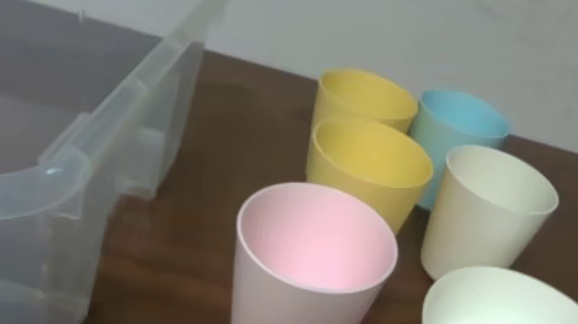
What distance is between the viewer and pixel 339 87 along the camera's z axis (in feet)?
1.405

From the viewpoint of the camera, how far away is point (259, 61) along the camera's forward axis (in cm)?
60.3

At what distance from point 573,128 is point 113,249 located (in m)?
0.496

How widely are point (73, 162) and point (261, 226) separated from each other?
0.110 m

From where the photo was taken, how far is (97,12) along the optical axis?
40.8 cm

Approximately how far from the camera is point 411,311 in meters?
0.346

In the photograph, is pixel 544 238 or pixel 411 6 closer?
pixel 544 238

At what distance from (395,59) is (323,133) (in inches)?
9.94

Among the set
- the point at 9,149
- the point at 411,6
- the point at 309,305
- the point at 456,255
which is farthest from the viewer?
the point at 411,6

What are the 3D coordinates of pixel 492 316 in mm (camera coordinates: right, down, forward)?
(126, 96, 330)

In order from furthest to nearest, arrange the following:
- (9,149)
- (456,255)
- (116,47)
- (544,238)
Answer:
(544,238)
(116,47)
(9,149)
(456,255)

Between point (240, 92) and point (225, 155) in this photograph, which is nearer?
point (225, 155)

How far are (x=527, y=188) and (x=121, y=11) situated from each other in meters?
0.302

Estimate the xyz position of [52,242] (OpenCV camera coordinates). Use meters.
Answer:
(-0.078, 0.027, 0.201)

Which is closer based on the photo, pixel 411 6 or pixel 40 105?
pixel 40 105

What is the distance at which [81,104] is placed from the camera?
437 mm

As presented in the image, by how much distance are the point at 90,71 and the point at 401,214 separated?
0.247m

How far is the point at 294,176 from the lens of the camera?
1.474 feet

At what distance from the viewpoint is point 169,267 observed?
0.340 metres

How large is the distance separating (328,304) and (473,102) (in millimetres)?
274

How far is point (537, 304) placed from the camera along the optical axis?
321 millimetres

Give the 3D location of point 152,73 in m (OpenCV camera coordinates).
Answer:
(-0.058, -0.038, 0.256)

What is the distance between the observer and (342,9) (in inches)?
21.89
